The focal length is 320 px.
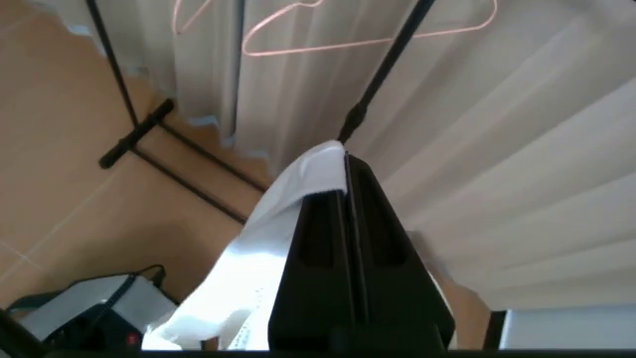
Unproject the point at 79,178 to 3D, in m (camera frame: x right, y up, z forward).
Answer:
(-0.914, 0.007, 1.226)

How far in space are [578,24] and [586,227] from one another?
1.837 ft

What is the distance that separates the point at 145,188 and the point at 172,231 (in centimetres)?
21.0

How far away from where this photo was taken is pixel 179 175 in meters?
1.329

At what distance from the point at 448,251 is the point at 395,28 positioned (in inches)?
36.54

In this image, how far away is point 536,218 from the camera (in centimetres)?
88.8

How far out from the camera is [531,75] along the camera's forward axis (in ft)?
2.011

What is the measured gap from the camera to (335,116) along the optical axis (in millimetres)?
1007

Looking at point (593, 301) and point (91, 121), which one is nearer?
point (593, 301)

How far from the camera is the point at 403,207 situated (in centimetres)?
119.9

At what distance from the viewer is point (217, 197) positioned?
1334mm

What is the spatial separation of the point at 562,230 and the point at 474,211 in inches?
8.92

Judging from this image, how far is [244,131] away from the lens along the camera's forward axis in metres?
1.287

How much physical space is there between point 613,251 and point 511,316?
0.619 m

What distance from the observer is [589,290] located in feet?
3.301

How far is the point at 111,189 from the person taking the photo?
1.242 meters

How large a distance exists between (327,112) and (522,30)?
585 mm

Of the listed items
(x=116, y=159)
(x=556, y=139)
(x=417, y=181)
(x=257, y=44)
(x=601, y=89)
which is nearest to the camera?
(x=601, y=89)

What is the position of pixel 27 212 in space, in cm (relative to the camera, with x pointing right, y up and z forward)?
(-103.3, -11.3, 113.1)

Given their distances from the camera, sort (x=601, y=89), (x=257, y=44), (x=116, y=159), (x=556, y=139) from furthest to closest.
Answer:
(x=116, y=159) → (x=257, y=44) → (x=556, y=139) → (x=601, y=89)

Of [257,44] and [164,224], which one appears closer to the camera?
[257,44]

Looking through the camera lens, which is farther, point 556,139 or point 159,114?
point 159,114

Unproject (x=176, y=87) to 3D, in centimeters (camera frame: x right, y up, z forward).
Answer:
(-60.5, 40.1, 137.7)
